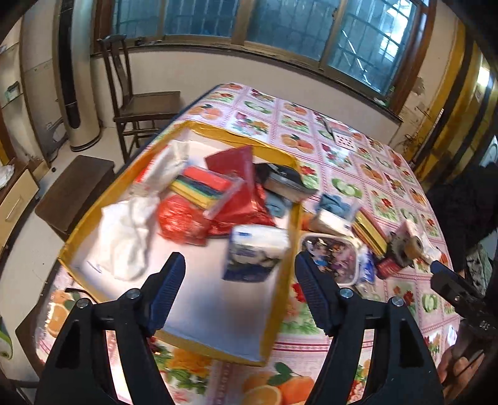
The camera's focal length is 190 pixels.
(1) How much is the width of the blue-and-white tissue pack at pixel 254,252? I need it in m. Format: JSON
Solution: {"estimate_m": 0.051}
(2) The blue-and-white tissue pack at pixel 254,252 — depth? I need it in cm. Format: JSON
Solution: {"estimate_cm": 16.3}
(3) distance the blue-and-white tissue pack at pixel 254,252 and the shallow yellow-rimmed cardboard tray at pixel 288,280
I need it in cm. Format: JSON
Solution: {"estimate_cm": 5.9}
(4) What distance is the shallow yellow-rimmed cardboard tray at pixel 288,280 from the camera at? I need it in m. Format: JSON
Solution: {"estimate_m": 0.186}
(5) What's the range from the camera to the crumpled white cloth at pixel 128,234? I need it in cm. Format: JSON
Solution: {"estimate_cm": 17.5}
